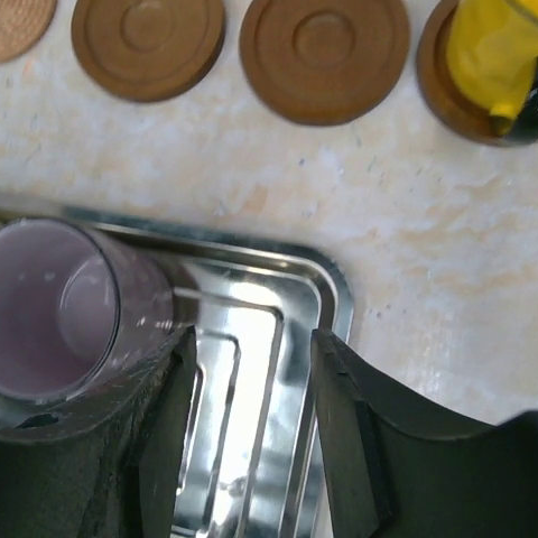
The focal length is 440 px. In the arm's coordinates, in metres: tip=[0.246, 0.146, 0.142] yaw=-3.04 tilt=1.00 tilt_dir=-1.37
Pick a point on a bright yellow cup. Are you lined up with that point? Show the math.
Bright yellow cup: at (522, 56)
Where the gripper would land if lowered vertically: (288, 329)
Offset right in the image ≈ 0.115 m
Offset up in the image ≈ 0.125 m
Image right, in the arm's axes = (cos(yaw), sin(yaw)) = (cos(-3.04), sin(-3.04)) = (-0.995, -0.101)
Image up, in the arm's axes = (-sin(yaw), cos(yaw)) = (0.101, -0.995)
Move = offset right * image right + offset up * image up = 0.115 * (-0.995, -0.101) + 0.125 * (0.101, -0.995) = (-0.102, -0.136) m
Goal = tip + move = (0.246, 0.146) + (-0.102, -0.136) = (0.144, 0.010) m
Length of the move = sqrt((-0.102)^2 + (-0.136)^2) = 0.170 m
Lined up (within 0.02 m)? 0.170 >= 0.02, so no
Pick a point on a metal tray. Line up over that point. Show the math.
Metal tray: at (256, 296)
Where the gripper would land if lowered vertically: (288, 329)
Offset right in the image ≈ -0.021 m
Offset up in the image ≈ 0.020 m
Image right, in the arm's axes = (cos(yaw), sin(yaw)) = (cos(-3.04), sin(-3.04)) = (-0.995, -0.101)
Image up, in the arm's axes = (-sin(yaw), cos(yaw)) = (0.101, -0.995)
Move = offset right * image right + offset up * image up = -0.021 * (-0.995, -0.101) + 0.020 * (0.101, -0.995) = (0.023, -0.018) m
Goal = tip + move = (0.246, 0.146) + (0.023, -0.018) = (0.269, 0.128) m
Length of the move = sqrt(0.023^2 + (-0.018)^2) = 0.029 m
Already lined up (within 0.02 m)? 0.029 >= 0.02, so no
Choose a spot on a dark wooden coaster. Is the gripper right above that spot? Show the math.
Dark wooden coaster: at (457, 112)
Where the gripper would land if lowered vertically: (288, 329)
Offset right in the image ≈ 0.104 m
Offset up in the image ≈ 0.130 m
Image right, in the arm's axes = (cos(yaw), sin(yaw)) = (cos(-3.04), sin(-3.04)) = (-0.995, -0.101)
Image up, in the arm's axes = (-sin(yaw), cos(yaw)) = (0.101, -0.995)
Move = offset right * image right + offset up * image up = 0.104 * (-0.995, -0.101) + 0.130 * (0.101, -0.995) = (-0.090, -0.140) m
Goal = tip + move = (0.246, 0.146) + (-0.090, -0.140) = (0.156, 0.006) m
Length of the move = sqrt((-0.090)^2 + (-0.140)^2) = 0.166 m
Lined up (within 0.02 m)? 0.166 >= 0.02, so no
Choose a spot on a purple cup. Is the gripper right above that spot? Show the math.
Purple cup: at (61, 305)
Where the gripper would land if lowered vertically: (288, 329)
Offset right in the image ≈ -0.149 m
Offset up in the image ≈ 0.015 m
Image right, in the arm's axes = (cos(yaw), sin(yaw)) = (cos(-3.04), sin(-3.04)) = (-0.995, -0.101)
Image up, in the arm's axes = (-sin(yaw), cos(yaw)) = (0.101, -0.995)
Move = offset right * image right + offset up * image up = -0.149 * (-0.995, -0.101) + 0.015 * (0.101, -0.995) = (0.150, 0.000) m
Goal = tip + move = (0.246, 0.146) + (0.150, 0.000) = (0.396, 0.146) m
Length of the move = sqrt(0.150^2 + 0.000^2) = 0.150 m
Lined up (within 0.02 m)? 0.150 >= 0.02, so no
